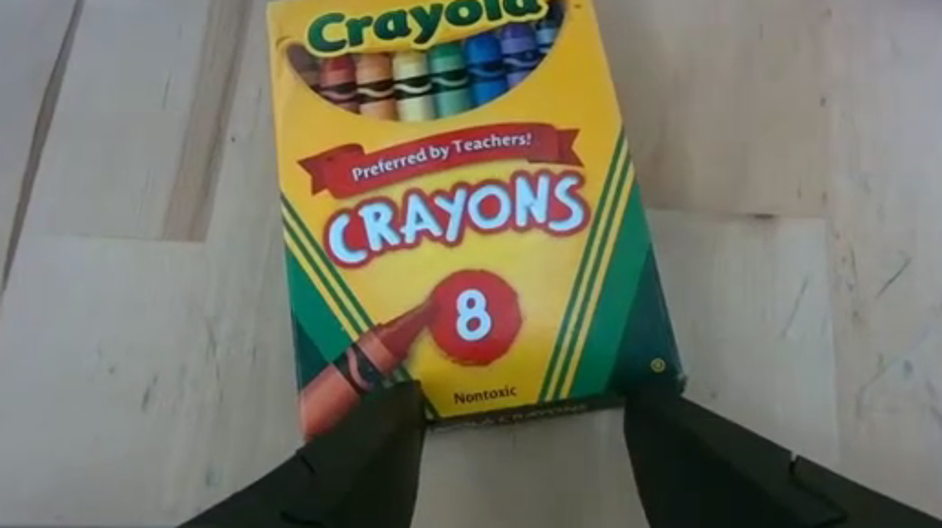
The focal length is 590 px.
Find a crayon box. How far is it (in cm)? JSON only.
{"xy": [476, 284], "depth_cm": 10.4}
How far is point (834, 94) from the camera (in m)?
0.123
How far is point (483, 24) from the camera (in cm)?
11.7
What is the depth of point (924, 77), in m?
0.123
